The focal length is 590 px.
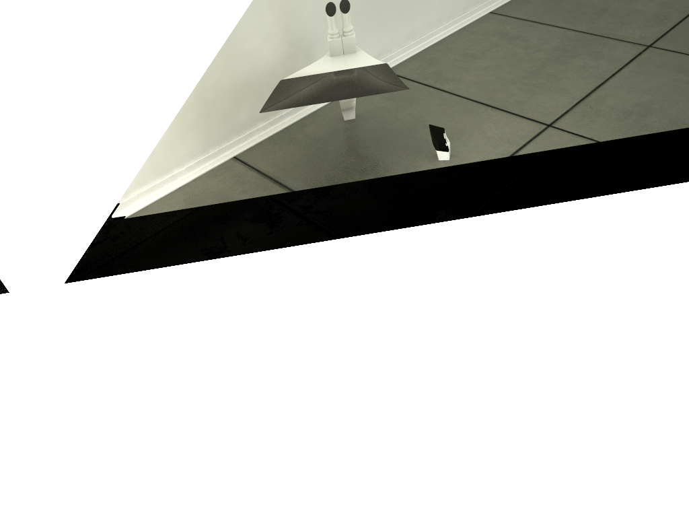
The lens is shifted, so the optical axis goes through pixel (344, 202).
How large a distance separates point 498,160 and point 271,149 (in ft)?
2.09

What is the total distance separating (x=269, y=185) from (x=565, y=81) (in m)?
0.94

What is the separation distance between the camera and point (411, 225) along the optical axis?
1.49 m

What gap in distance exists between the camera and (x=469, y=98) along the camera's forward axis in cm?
175

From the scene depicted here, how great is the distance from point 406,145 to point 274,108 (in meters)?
0.36

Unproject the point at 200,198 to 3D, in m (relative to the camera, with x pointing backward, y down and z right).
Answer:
(-1.51, -0.01, -0.37)

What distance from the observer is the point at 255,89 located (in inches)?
65.1

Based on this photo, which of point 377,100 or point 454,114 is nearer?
point 454,114

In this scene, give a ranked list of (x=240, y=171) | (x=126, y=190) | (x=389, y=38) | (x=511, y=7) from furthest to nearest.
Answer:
(x=511, y=7) → (x=389, y=38) → (x=240, y=171) → (x=126, y=190)

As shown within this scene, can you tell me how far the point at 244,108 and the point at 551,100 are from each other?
2.84 ft

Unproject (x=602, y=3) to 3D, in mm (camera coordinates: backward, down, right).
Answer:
(-2190, -734, 951)

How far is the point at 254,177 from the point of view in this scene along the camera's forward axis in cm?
156

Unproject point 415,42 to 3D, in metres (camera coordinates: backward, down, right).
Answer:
(-2.05, -0.55, 0.24)

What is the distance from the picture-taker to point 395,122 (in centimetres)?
169

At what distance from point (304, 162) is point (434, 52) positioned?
2.39 ft

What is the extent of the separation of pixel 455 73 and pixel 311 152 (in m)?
0.58

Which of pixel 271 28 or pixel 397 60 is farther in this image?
pixel 397 60

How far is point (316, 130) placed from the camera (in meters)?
1.71

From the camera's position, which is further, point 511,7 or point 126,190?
point 511,7

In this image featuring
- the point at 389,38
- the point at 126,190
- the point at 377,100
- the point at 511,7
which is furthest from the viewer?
the point at 511,7

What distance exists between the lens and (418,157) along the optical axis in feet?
5.06

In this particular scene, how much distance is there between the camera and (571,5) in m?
2.21

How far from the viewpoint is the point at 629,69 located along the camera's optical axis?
178cm
